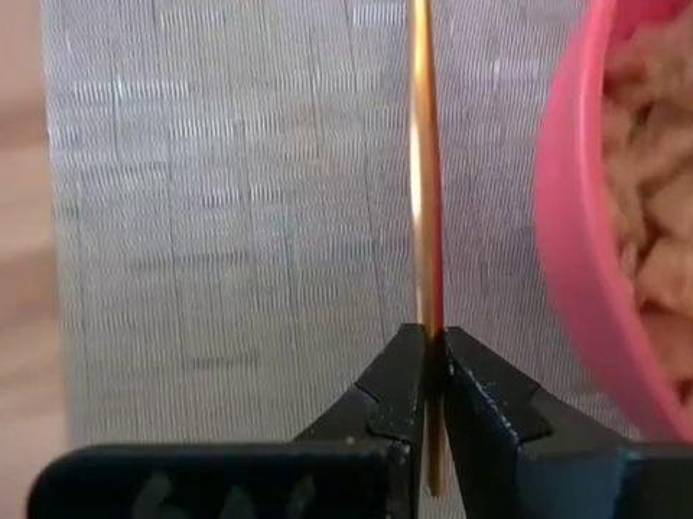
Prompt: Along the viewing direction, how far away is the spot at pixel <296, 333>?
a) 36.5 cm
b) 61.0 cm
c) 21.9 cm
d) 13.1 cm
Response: d

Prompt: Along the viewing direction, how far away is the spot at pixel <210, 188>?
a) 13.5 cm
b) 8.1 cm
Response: a

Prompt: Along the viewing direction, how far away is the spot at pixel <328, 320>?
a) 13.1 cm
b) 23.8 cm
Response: a

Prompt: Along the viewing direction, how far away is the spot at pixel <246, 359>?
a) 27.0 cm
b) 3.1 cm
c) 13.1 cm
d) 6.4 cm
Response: c

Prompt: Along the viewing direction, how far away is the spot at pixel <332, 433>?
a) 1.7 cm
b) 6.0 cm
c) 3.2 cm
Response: b

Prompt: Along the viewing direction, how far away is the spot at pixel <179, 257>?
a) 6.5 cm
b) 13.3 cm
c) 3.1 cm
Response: b

